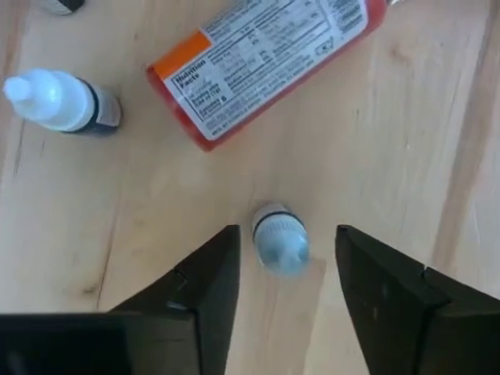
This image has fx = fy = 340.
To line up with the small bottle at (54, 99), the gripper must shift left.
